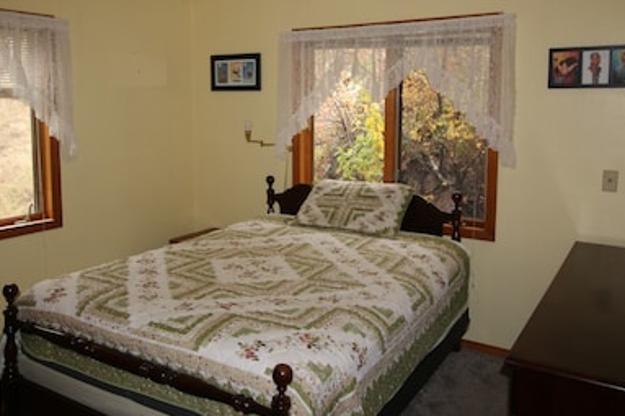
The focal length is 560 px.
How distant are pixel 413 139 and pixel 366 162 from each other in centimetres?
37

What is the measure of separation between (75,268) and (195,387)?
224 cm

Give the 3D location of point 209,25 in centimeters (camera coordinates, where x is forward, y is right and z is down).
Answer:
(430, -82, -146)

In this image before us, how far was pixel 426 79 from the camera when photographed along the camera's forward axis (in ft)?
11.6

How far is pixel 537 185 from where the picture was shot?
3.30 m

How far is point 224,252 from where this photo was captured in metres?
3.05

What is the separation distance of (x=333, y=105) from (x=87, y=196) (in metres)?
1.82

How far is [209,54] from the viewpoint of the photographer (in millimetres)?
4357

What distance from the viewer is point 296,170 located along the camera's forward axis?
412cm

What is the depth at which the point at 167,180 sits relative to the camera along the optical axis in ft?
14.3

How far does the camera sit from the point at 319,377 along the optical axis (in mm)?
1838

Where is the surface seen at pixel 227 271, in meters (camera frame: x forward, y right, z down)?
(2.71, -0.41, 0.30)

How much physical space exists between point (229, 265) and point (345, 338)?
0.95 m

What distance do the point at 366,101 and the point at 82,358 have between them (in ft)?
8.02

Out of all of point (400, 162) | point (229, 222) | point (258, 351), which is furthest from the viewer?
point (229, 222)

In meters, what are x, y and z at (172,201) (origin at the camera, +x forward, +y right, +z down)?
(4.42, -1.13, -0.06)

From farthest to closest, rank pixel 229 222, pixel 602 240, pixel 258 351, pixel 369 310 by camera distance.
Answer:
pixel 229 222 → pixel 602 240 → pixel 369 310 → pixel 258 351

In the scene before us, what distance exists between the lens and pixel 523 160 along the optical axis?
3322 millimetres

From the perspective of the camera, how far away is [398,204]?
3.50 meters

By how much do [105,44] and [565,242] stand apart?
3.18 meters

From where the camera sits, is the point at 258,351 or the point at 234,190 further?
the point at 234,190

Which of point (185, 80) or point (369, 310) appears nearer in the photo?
point (369, 310)

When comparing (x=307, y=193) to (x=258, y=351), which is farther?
(x=307, y=193)
